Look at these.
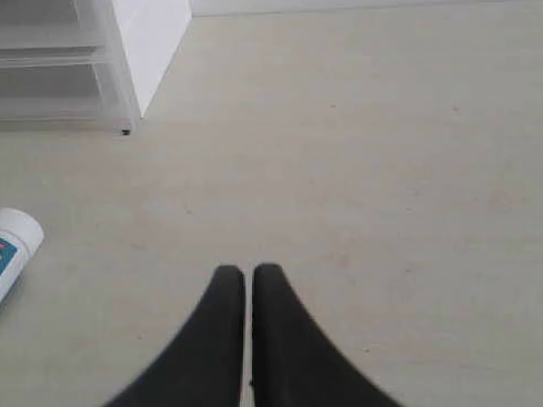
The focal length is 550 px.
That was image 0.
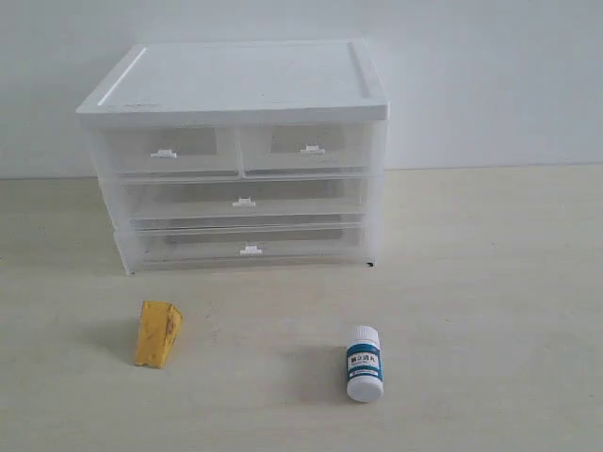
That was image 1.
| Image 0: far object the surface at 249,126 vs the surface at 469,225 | The surface at 249,126 |
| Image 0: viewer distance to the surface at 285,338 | 8.8 centimeters |
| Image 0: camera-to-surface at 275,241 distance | 37.4 centimeters |
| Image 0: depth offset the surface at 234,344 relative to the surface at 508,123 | -36.6 centimeters |
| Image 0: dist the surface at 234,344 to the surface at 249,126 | 40.6 centimeters |
